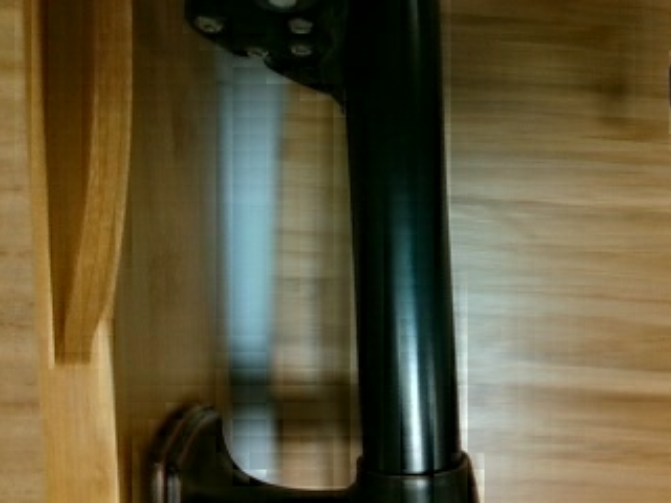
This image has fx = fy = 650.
What is the distance between the surface at (470, 42) and the surface at (646, 145), measured point to point?
Options: 7 cm | 11 cm
7 cm
i need the depth for the surface at (573, 307)
Options: 20 cm | 14 cm | 9 cm | 30 cm
20 cm
Using depth, how far is the surface at (321, 332) from the surface at (284, 118)?
Options: 7 cm | 15 cm
7 cm
How far is the surface at (573, 307) located from the surface at (630, 432)?
Options: 7 cm | 4 cm | 3 cm
4 cm
The surface at (321, 332) — depth?
Options: 14 cm | 10 cm | 21 cm | 7 cm
21 cm
Please tell me the depth of the surface at (630, 432) as seen from the camera.
Options: 32 cm | 81 cm | 20 cm | 51 cm
20 cm
Give me the range from the camera to the surface at (646, 145).
Options: 20 cm | 12 cm
20 cm
